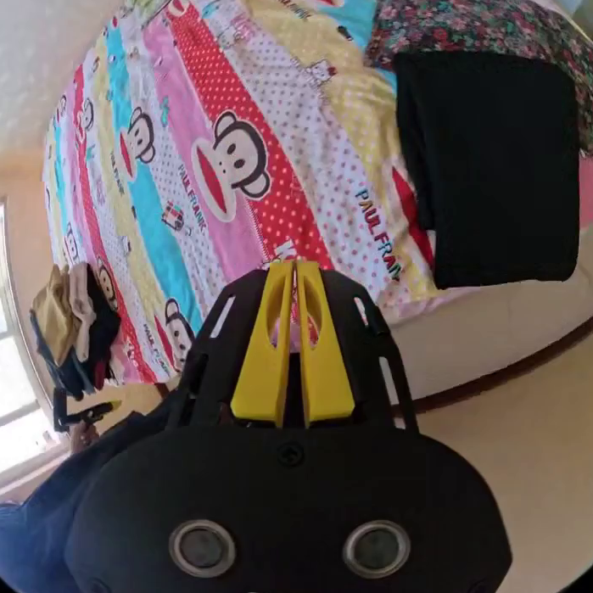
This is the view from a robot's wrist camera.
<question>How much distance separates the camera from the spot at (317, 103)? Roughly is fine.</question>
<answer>265 mm</answer>
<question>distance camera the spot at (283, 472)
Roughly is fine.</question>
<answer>45 mm</answer>
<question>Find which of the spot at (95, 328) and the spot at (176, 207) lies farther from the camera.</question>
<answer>the spot at (95, 328)</answer>
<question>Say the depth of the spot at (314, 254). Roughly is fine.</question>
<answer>332 mm</answer>
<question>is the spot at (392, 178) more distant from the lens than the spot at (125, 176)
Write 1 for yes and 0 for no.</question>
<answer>0</answer>
